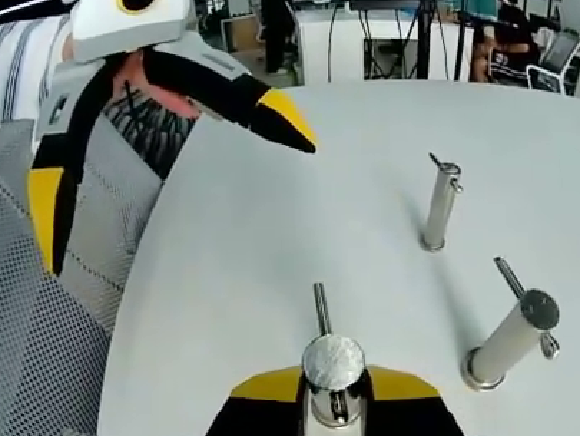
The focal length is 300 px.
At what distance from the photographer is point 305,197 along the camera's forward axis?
10.03 inches

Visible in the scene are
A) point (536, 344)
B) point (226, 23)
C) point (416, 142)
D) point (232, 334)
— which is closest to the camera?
point (536, 344)

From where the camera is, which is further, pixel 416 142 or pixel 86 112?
pixel 416 142

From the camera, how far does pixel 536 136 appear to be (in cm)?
30.4

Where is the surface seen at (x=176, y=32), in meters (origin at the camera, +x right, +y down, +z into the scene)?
(-0.077, -0.123, 0.165)

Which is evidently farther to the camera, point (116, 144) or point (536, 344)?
point (116, 144)

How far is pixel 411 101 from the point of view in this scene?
0.401 meters

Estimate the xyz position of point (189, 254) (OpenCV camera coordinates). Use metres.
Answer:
(-0.077, 0.027, 0.222)

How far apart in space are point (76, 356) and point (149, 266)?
96 mm

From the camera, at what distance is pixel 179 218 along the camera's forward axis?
25.8 centimetres

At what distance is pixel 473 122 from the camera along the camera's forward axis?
13.29 inches

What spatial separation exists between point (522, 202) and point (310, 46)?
1.878 metres

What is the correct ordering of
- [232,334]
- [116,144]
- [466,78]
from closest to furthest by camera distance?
[232,334] < [116,144] < [466,78]

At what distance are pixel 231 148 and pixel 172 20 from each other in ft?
0.642

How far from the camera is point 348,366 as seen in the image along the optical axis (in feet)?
0.278

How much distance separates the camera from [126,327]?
0.584 feet

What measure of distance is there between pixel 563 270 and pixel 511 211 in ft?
0.232

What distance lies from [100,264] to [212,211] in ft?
0.370

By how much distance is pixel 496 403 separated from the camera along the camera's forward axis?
0.107 meters

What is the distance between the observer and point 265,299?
7.21 inches

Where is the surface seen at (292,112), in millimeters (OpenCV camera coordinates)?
(1, -66, 184)

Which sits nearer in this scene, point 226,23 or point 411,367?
point 411,367

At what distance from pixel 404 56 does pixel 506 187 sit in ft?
7.479
